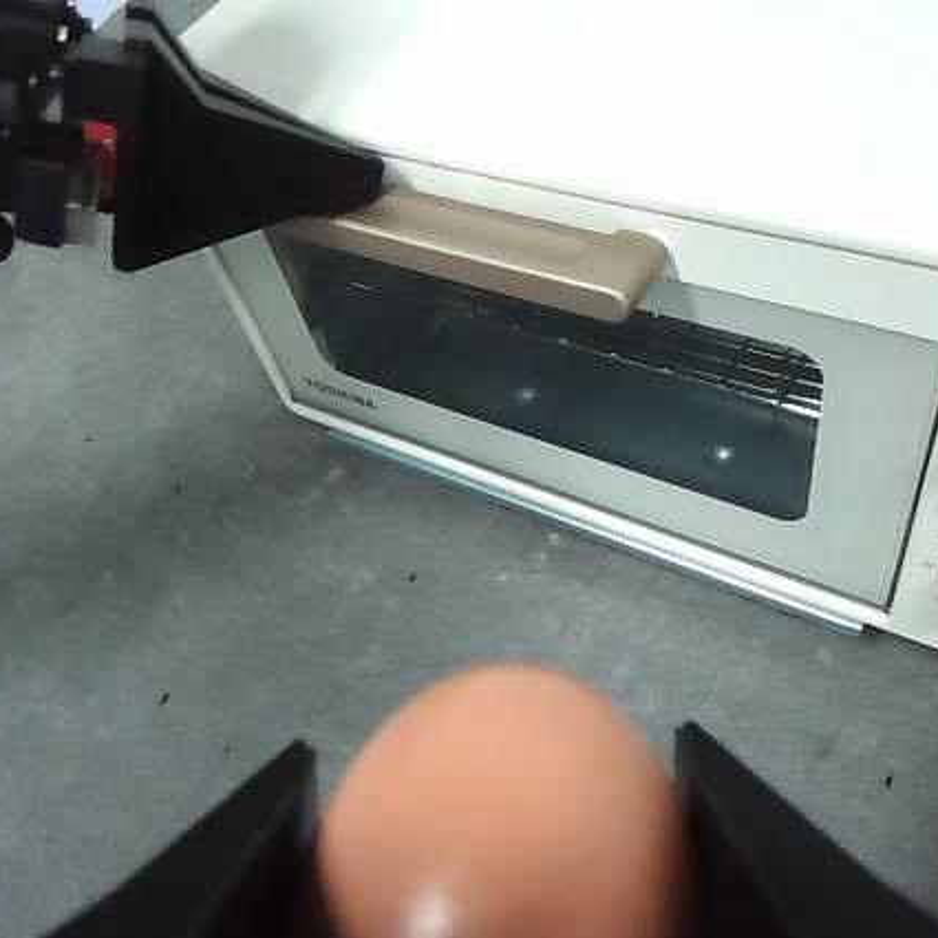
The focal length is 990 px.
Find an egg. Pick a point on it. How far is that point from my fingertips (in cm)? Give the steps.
Where the fingertips would meet: at (495, 765), depth: about 12.3 cm
Egg: at (497, 910), depth: about 8.7 cm
Forward = object depth - fingertip depth = 8.7 - 12.3 = -3.6 cm
Right of the fingertips: about 0.0 cm
Down from the fingertips: about 0.4 cm
Distance = sqrt(forward^2 + right^2 + down^2) = sqrt((-3.6)^2 + 0.0^2 + 0.4^2) = 3.6 cm
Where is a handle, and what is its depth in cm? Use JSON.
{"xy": [590, 274], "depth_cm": 27.3}
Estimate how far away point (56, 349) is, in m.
0.597
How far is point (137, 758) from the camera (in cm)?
42.6
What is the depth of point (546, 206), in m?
0.290
